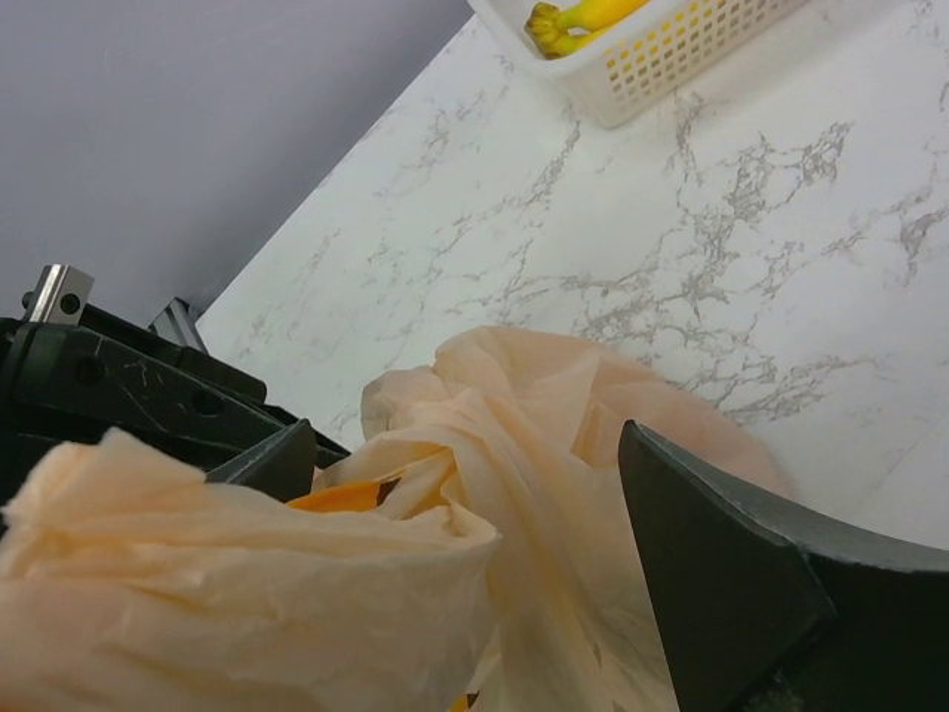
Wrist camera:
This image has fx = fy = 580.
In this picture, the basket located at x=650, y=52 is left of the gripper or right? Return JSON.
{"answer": "right"}
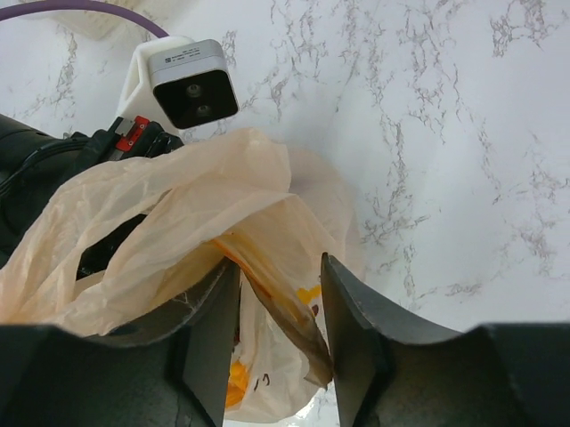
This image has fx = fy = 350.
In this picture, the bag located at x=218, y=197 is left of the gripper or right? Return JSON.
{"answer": "left"}
